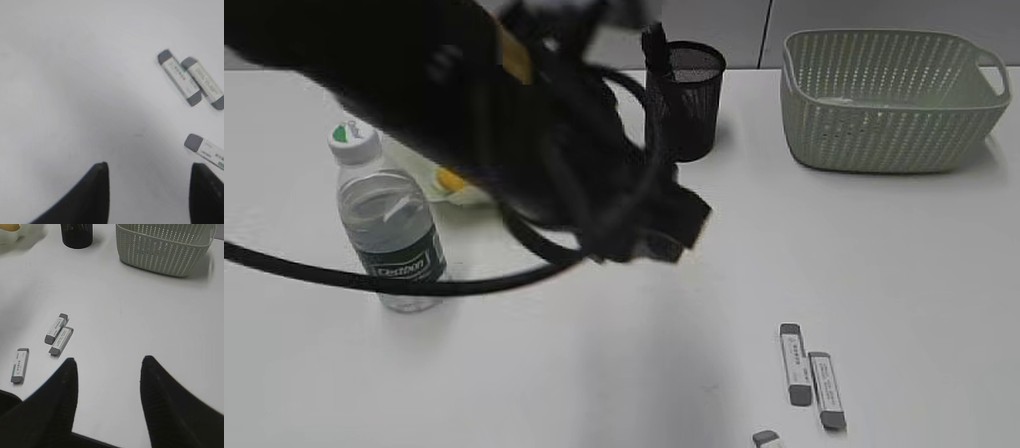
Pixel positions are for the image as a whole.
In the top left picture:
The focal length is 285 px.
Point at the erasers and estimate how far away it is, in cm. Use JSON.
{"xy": [179, 77], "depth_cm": 29.5}
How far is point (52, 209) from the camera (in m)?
0.082
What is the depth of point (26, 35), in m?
0.278
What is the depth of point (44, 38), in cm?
28.1
